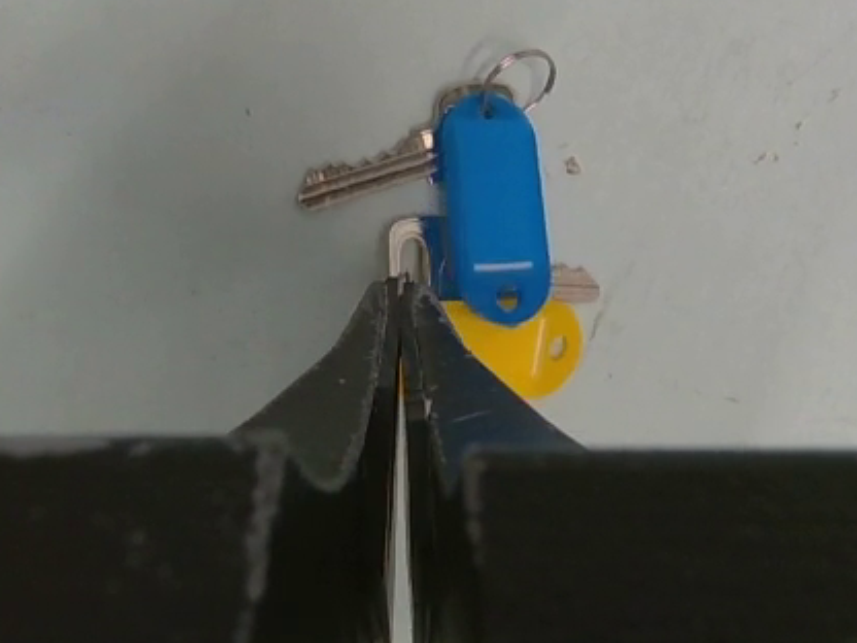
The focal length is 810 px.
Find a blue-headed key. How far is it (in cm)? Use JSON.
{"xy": [495, 227], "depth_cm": 16.8}
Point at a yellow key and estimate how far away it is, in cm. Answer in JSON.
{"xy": [532, 355], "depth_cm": 17.3}
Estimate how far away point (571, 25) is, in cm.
18.4
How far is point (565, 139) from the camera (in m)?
0.183
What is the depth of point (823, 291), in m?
0.213
